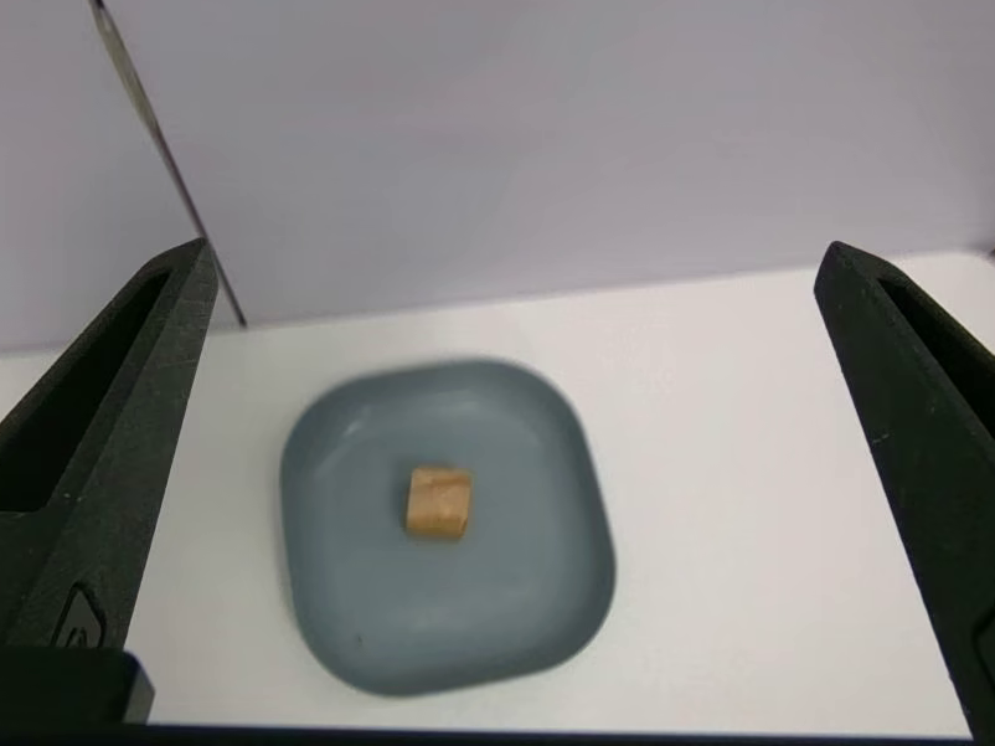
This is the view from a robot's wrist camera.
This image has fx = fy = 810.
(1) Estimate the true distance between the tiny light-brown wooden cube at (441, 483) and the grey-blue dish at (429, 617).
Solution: 5.8 cm
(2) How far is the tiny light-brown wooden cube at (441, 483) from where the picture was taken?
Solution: 34.3 cm
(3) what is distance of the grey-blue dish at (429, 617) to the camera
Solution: 34.5 cm
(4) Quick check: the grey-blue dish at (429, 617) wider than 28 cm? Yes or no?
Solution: No
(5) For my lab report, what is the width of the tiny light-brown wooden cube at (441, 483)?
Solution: 2.6 cm
